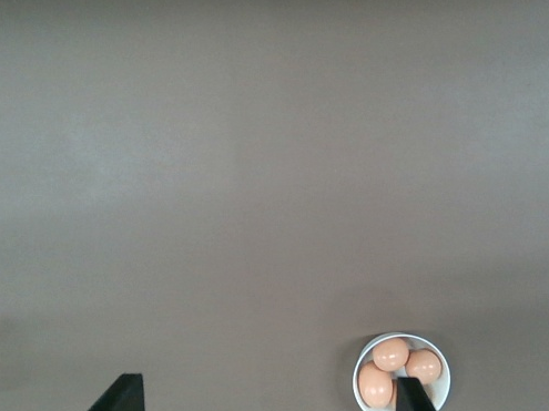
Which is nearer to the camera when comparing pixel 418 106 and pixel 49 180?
pixel 418 106

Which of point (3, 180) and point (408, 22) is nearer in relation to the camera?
point (408, 22)

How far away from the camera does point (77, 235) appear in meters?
0.569

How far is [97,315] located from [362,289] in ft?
1.147

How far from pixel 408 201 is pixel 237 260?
0.758 feet

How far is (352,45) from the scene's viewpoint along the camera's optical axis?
0.534m

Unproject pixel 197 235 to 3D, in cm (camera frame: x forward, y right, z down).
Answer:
(55.7, -9.7, 3.9)

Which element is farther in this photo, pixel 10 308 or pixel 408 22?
pixel 10 308

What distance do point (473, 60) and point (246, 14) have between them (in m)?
0.284

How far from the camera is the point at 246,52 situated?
0.543 meters

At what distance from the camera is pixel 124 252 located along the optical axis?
0.565 m

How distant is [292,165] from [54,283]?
0.347m

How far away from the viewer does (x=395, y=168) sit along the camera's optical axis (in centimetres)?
53.5

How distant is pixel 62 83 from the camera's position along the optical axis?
56.2 cm

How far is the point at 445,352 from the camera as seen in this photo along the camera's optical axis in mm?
538

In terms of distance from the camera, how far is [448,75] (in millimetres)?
526

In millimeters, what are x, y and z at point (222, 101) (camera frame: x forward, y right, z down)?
(548, -64, -129)

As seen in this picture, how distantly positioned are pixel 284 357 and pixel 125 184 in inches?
11.95

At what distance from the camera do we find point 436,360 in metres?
0.499

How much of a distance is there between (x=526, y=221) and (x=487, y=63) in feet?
0.667

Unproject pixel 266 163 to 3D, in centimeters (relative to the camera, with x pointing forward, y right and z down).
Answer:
(54.7, -0.9, -5.2)
